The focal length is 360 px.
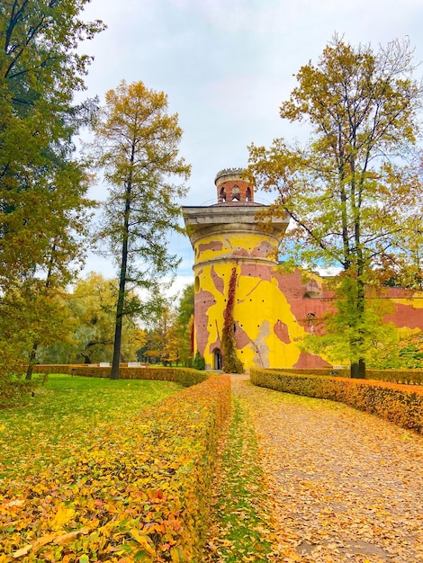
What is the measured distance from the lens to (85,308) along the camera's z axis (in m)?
30.5

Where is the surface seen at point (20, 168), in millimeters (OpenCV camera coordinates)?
(-5239, -3094, 9766)

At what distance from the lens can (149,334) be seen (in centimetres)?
6359

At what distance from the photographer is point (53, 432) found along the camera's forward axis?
749 cm

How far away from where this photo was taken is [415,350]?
2220cm

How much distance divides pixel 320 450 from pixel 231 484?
2634mm

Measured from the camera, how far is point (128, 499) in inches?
91.5

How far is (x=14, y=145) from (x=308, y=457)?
388 inches

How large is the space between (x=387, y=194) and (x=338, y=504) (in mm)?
11968

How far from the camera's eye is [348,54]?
14688 millimetres

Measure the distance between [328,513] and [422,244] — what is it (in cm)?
1123

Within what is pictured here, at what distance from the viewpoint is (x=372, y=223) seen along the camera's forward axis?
12930 mm

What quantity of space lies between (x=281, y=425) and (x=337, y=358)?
541 cm

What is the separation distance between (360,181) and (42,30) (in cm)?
1169

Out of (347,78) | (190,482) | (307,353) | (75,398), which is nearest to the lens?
(190,482)

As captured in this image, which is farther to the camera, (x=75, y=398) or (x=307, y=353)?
(x=307, y=353)

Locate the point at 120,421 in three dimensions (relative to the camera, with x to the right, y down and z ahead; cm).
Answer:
(-191, 293, 746)

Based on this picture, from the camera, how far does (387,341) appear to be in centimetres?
1333

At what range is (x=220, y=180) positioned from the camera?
1293 inches

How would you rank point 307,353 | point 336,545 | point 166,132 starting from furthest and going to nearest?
point 307,353 → point 166,132 → point 336,545

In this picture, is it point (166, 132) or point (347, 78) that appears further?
point (166, 132)

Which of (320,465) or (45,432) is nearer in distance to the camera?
(320,465)

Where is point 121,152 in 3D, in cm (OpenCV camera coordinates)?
(-516, -736, 2033)
